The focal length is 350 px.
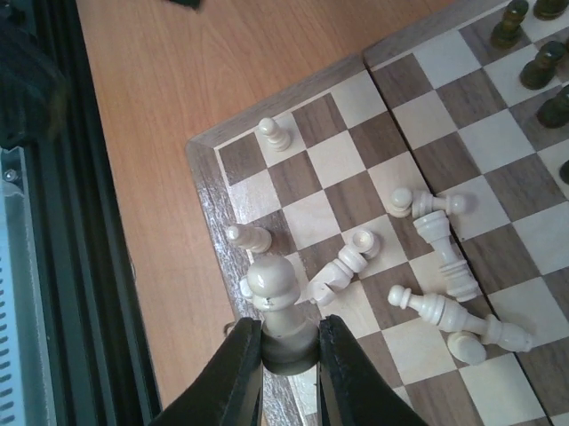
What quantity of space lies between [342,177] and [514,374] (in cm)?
14.0

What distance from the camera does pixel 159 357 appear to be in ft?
0.866

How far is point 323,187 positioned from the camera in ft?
0.737

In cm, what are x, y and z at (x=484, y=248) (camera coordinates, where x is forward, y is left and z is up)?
(19.0, -11.0, -2.0)

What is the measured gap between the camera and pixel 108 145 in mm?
322

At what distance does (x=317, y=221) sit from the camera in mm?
222

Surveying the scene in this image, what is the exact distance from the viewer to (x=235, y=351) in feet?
0.233

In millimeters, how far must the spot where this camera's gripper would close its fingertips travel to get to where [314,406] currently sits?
133

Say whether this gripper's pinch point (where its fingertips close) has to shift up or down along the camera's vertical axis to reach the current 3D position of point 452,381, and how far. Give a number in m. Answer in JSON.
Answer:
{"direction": "down", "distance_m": 0.055}

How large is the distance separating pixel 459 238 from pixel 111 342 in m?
0.276

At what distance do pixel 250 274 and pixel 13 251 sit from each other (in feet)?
1.184

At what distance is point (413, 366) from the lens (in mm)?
189

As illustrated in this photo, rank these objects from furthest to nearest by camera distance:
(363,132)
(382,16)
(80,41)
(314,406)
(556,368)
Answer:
(80,41) → (382,16) → (363,132) → (314,406) → (556,368)

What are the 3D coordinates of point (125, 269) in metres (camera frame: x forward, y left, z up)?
(0.299, 0.137, -0.049)

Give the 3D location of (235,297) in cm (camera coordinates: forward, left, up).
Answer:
(23.0, 3.3, -5.6)

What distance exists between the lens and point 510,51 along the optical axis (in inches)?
8.13

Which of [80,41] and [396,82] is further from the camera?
[80,41]

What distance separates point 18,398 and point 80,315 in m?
0.090

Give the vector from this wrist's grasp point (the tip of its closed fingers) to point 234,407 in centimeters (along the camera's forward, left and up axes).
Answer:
(-3.8, 0.9, 0.2)

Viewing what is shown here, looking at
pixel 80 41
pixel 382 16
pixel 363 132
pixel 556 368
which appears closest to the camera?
pixel 556 368

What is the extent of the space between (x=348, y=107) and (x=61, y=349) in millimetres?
305

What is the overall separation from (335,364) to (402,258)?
0.482 feet

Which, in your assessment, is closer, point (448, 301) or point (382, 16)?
point (448, 301)

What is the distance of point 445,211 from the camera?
0.620ft

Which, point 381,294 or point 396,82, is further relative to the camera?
point 396,82

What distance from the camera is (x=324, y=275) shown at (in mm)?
196

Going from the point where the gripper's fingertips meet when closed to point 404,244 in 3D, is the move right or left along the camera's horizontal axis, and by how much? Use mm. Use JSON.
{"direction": "right", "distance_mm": 68}
